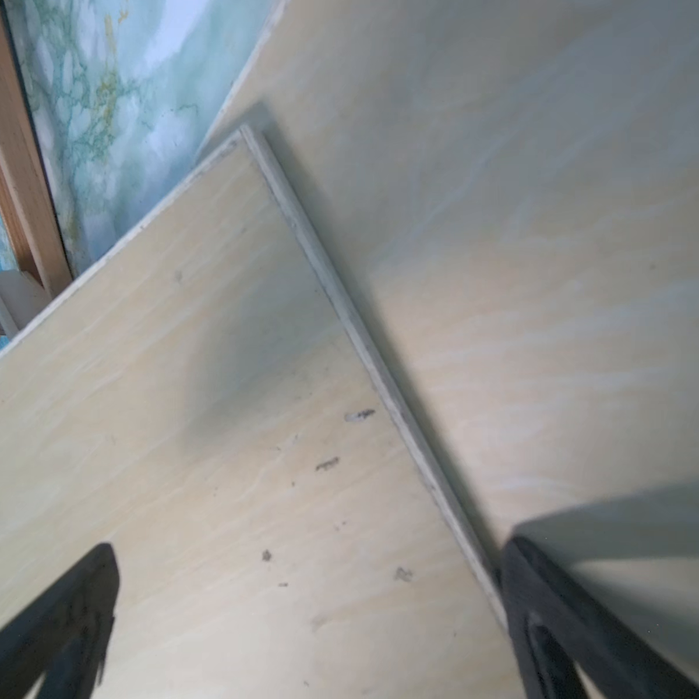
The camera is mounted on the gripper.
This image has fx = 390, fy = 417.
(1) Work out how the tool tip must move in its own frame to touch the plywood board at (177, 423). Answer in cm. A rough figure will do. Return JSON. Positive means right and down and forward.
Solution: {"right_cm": -4, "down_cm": -1, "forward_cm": 4}
